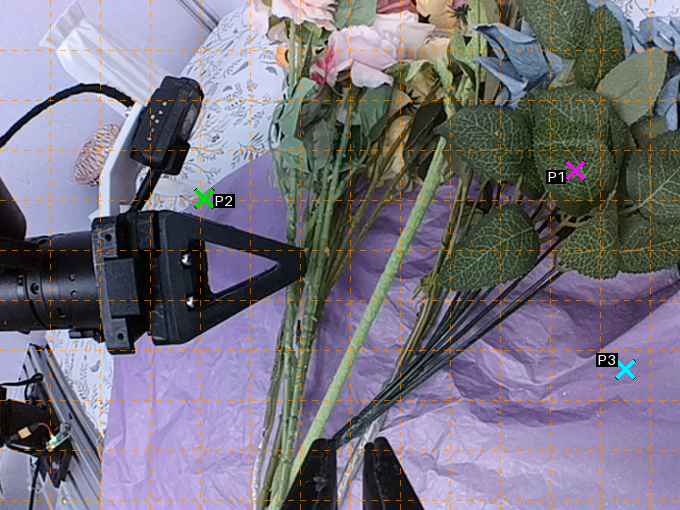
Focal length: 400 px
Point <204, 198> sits 39.0 cm from the camera.
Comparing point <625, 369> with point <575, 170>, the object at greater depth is point <625, 369>.
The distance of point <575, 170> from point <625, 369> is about 10.7 cm.
